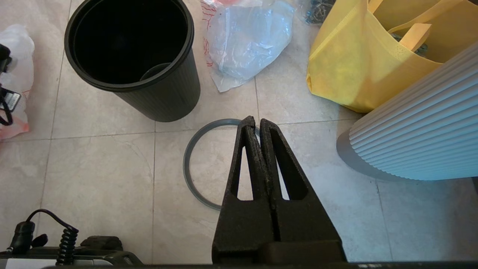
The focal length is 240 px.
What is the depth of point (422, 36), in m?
0.405
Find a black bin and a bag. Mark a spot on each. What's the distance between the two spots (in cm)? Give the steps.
Black bin: pixel (130, 36), depth: about 59.2 cm
Bag: pixel (17, 79), depth: about 62.3 cm
Gap across the image: about 32.7 cm
Depth gap = 62.3 - 59.2 = 3.1 cm
Total distance = sqrt(gap across the image^2 + depth gap^2) = sqrt(32.7^2 + 3.1^2) = 32.8 cm
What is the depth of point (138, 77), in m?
0.692
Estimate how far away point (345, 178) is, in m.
0.653
